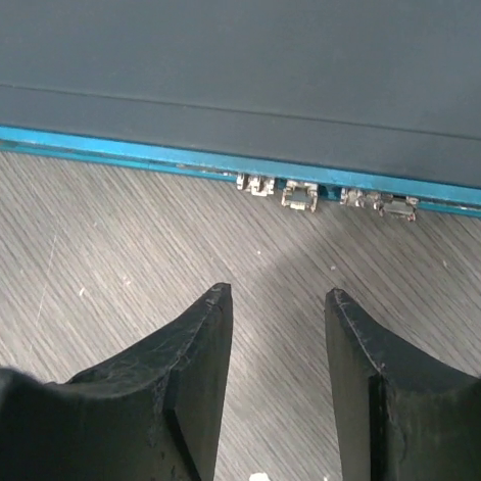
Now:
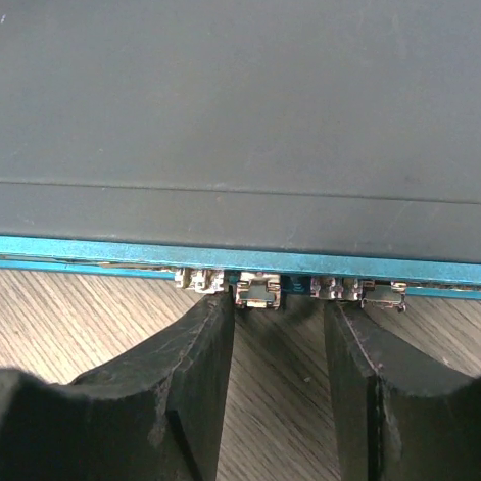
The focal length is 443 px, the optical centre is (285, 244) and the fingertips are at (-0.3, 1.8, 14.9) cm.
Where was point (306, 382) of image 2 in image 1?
[332, 270]
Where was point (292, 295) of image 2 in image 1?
[326, 201]
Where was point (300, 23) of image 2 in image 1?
out of view
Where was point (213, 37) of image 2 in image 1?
out of view
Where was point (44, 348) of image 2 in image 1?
[131, 228]
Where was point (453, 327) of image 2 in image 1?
[455, 237]
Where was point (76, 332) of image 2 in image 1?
[155, 218]
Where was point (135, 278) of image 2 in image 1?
[201, 178]
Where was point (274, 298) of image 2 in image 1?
[311, 203]
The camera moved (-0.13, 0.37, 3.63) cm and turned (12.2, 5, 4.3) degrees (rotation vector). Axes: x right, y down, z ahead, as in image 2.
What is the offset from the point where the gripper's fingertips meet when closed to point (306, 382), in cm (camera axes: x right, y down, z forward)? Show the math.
Match in image 1: (332, 270)
Lens distortion: small, but the point shifts too little to triangulate reliably
Estimated depth ≈ 14.6 cm
Right of the camera = (x - centre x) × depth / focal length = (306 - 285) × 14.6 / 443 = 0.7 cm
Down from the camera = (y - centre y) × depth / focal length = (382 - 244) × 14.6 / 443 = 4.5 cm
Offset = (right, down, depth) - fingertips = (0.7, 4.5, 14.6) - (-0.3, 1.8, 14.9) = (1.0, 2.7, -0.3) cm
Between the fingers? maybe
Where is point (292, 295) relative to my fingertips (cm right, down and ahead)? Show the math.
Match in image 1: (326, 201)
Lens distortion: small
Corrected for the turn = (326, 201) rotated by (-12.2, -5, -4.3) degrees = (287, 294)
Disparity in x = 287 - 292 = -5 px, too small to triangulate
Estimated depth ≈ 15.4 cm
Right of the camera = (x - centre x) × depth / focal length = (292 - 285) × 15.4 / 443 = 0.2 cm
Down from the camera = (y - centre y) × depth / focal length = (295 - 244) × 15.4 / 443 = 1.8 cm
Offset = (right, down, depth) - fingertips = (0.2, 1.8, 15.4) - (-0.3, 1.8, 14.9) = (0.5, 0.0, 0.5) cm
Between the fingers? yes
